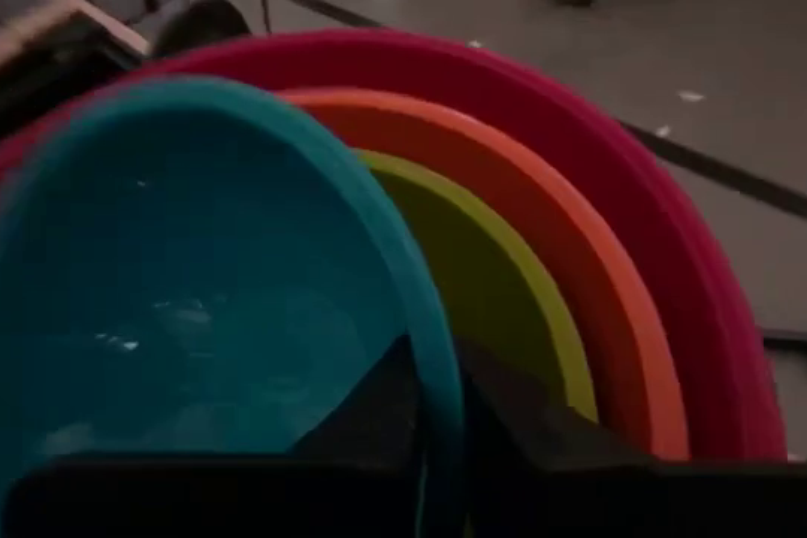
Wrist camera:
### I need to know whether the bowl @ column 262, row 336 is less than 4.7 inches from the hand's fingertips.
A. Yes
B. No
A

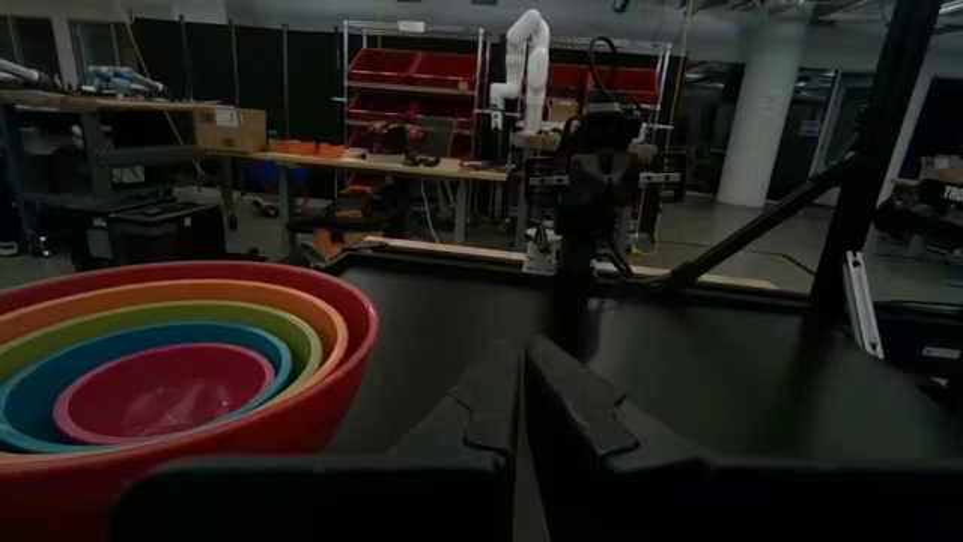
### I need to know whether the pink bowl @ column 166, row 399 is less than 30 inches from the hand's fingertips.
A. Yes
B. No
A

